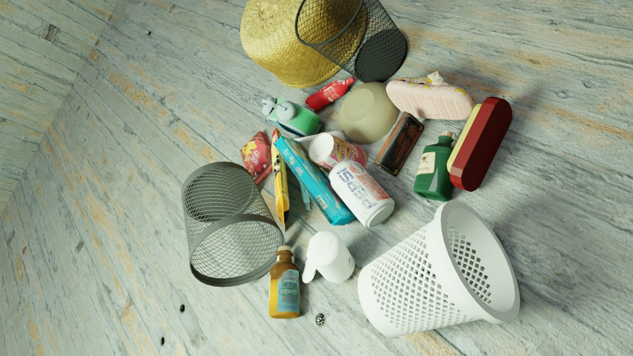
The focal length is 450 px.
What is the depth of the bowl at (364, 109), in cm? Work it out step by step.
Endpoints: (341, 130), (393, 104)
True size ≈ 13.2 cm
Apparent size = sqrt((393 - 341)^2 + (130 - 104)^2) = 58 px
Distance = focal length * true size / apparent size = 450 * 13.2 / 58 = 102.4 cm
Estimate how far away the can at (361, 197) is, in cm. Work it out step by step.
Endpoints: (335, 165), (385, 220)
True size ≈ 15.2 cm
Apparent size = sqrt((385 - 335)^2 + (220 - 165)^2) = 74 px
Distance = focal length * true size / apparent size = 450 * 15.2 / 74 = 92.4 cm
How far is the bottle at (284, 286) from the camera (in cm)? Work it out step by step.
Endpoints: (284, 245), (284, 318)
True size ≈ 16.4 cm
Apparent size = 318 - 245 = 73 px
Distance = focal length * true size / apparent size = 450 * 16.4 / 73 = 101.1 cm
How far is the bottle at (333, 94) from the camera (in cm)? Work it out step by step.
Endpoints: (308, 106), (354, 78)
True size ≈ 13.4 cm
Apparent size = sqrt((354 - 308)^2 + (106 - 78)^2) = 54 px
Distance = focal length * true size / apparent size = 450 * 13.4 / 54 = 111.7 cm
